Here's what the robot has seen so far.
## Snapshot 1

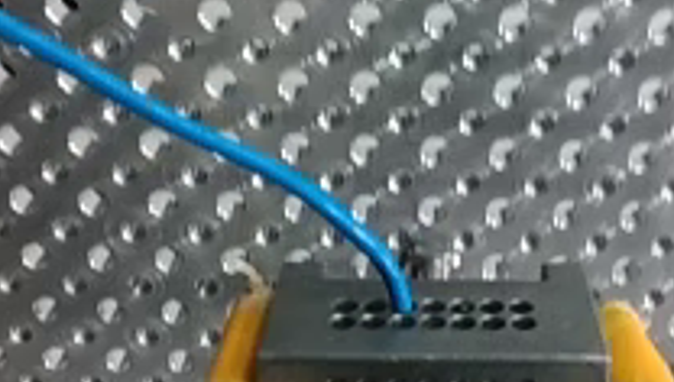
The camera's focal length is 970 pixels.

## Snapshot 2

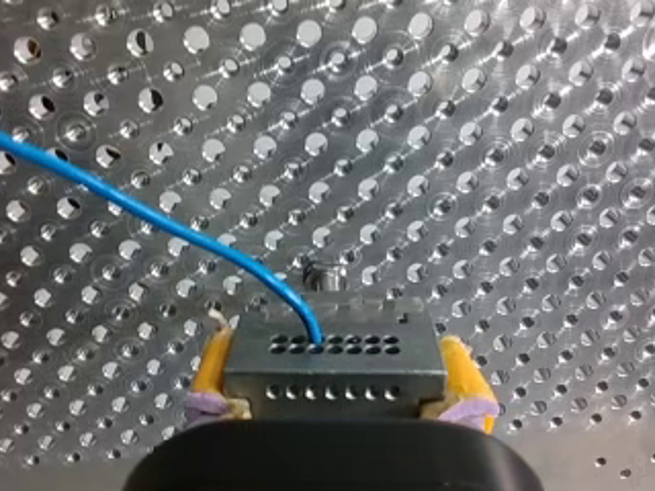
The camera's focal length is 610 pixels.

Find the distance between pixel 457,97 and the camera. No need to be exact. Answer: 23 cm
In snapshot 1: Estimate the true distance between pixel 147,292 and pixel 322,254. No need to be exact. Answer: 6 cm
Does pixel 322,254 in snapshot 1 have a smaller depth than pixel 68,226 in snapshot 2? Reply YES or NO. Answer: NO
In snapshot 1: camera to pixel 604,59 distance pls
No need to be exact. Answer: 26 cm
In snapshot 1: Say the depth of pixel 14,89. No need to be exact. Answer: 28 cm
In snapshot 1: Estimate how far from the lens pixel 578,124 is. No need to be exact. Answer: 27 cm
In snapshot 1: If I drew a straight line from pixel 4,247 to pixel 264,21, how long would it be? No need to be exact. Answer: 11 cm
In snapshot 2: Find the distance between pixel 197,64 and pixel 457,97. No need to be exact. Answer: 10 cm
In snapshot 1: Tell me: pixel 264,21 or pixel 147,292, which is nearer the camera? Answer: pixel 264,21
